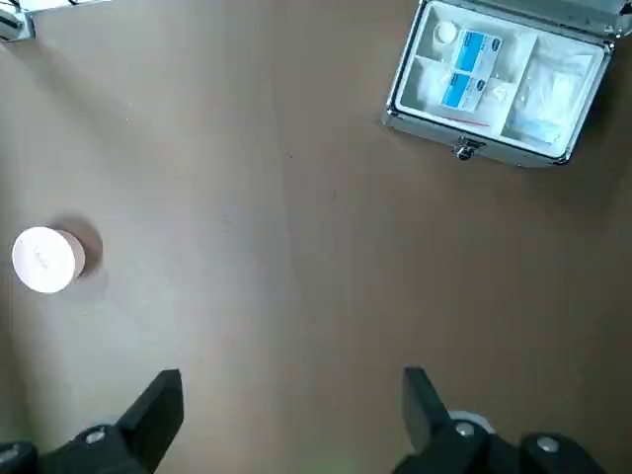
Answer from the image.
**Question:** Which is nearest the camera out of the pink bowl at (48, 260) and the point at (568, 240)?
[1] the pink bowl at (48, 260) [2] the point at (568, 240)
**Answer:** 2

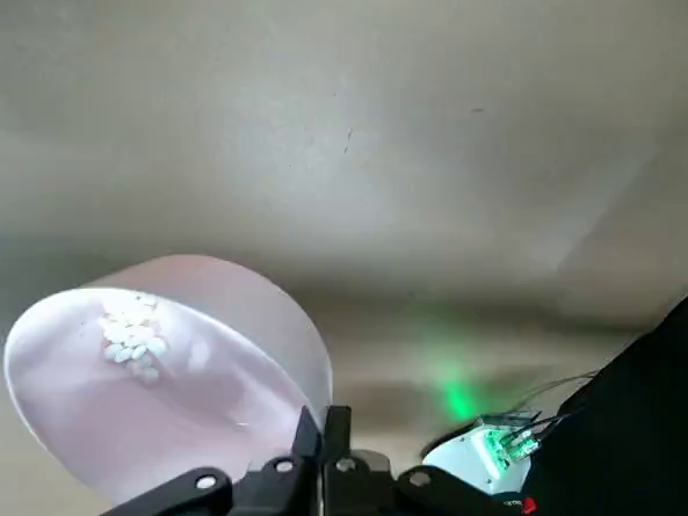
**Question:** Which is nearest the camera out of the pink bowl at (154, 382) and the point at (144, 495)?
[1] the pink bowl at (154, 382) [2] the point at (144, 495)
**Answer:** 2

